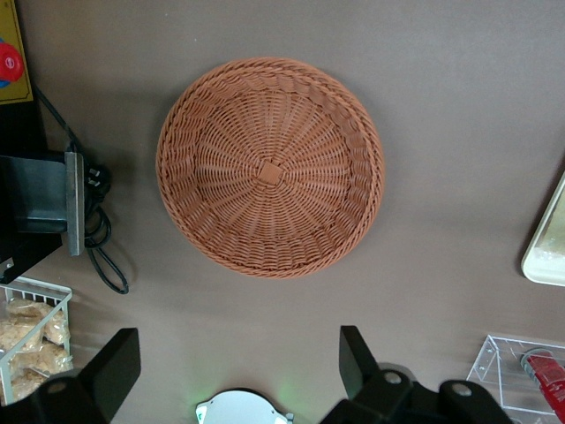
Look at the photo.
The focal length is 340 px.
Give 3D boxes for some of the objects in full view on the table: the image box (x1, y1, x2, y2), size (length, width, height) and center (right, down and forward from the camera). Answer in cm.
round wicker basket: [156, 57, 385, 278], [28.4, 28.3, 5.8], [-1.8, -5.0, 46.5] cm

